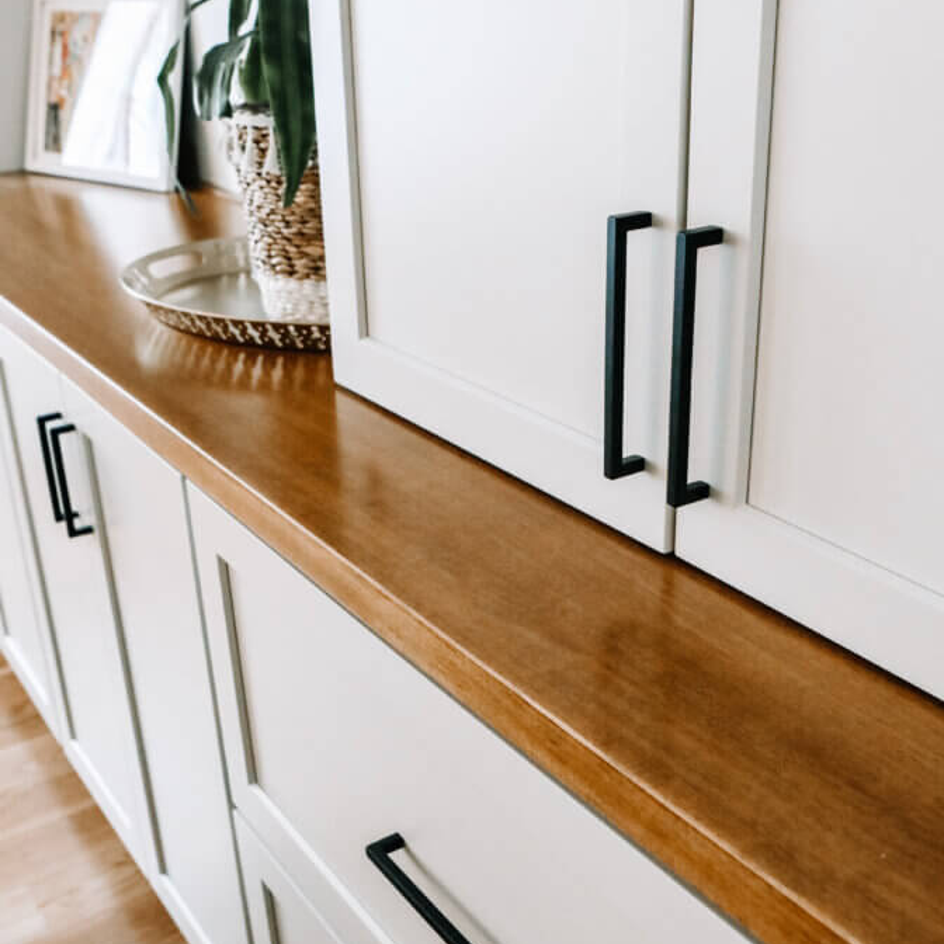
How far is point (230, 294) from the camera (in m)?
1.34
